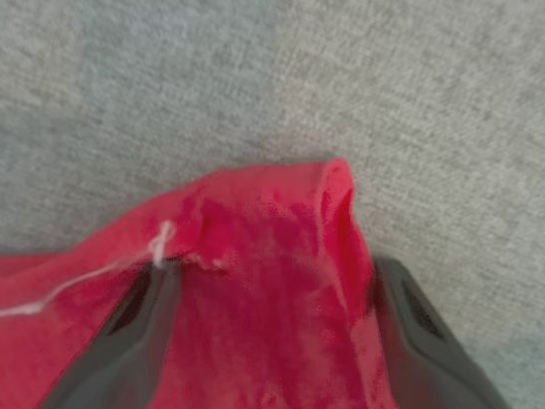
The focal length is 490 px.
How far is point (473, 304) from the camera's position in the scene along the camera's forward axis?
10.3cm

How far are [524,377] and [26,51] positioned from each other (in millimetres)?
122

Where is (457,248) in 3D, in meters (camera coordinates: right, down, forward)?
(0.038, 0.009, 0.100)

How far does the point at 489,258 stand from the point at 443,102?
34 millimetres

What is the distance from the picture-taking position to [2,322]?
0.09 meters

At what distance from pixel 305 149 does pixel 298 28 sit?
2.2cm

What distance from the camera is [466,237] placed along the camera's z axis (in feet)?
0.33

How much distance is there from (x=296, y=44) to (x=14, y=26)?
0.162ft

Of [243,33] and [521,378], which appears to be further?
[521,378]

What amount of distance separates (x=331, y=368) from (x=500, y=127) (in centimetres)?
5.9

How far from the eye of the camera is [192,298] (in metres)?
0.10

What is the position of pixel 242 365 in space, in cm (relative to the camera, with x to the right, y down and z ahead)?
(-0.6, 3.4, 10.1)

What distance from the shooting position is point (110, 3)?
0.277 feet

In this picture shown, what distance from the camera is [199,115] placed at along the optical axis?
9.0cm

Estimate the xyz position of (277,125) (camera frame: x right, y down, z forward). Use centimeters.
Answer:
(0.1, -1.5, 9.1)

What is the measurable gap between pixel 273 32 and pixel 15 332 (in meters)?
0.07

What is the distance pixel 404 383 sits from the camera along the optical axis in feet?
0.26

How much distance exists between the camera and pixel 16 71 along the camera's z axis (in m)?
0.09

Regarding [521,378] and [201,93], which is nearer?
[201,93]

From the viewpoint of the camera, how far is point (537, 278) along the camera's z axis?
104 millimetres
